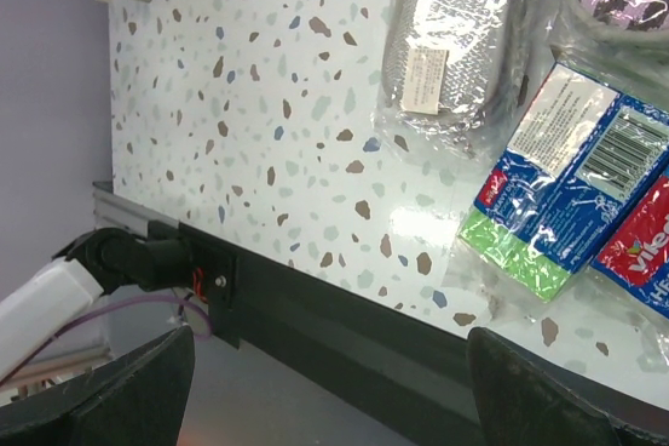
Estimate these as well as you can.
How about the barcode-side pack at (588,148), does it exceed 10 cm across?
No.
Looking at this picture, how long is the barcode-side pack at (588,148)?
11.1 cm.
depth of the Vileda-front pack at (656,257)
23.4 cm.
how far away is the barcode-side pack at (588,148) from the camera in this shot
24.7 cm.
